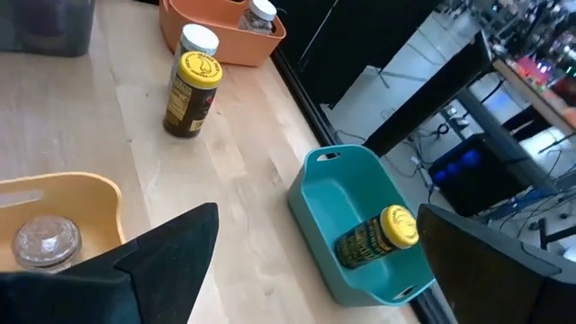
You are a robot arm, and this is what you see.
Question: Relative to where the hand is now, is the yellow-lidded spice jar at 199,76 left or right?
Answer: Left.

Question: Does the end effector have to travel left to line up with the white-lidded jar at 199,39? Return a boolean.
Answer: True

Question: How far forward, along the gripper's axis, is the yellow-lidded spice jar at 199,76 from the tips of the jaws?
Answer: Roughly 23.4 centimetres.

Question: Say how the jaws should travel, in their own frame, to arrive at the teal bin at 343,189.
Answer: Right 7.4 centimetres, down 14.8 centimetres, forward 33.0 centimetres.

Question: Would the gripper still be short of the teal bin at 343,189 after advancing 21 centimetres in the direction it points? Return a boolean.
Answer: True

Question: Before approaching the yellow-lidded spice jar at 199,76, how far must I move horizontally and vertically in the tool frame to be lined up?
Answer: Left 11.0 centimetres, up 3.4 centimetres.

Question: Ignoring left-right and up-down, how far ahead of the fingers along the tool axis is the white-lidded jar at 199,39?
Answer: Roughly 28.6 centimetres.

